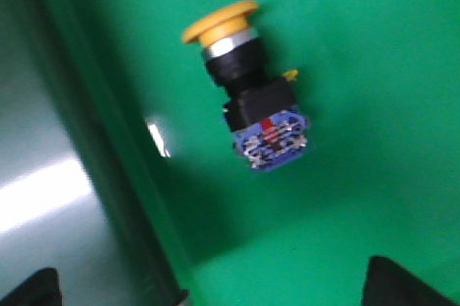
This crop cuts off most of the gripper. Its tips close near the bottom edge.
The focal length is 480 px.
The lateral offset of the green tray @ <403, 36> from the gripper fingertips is 96mm right.
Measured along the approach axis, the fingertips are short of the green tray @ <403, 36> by 162mm.
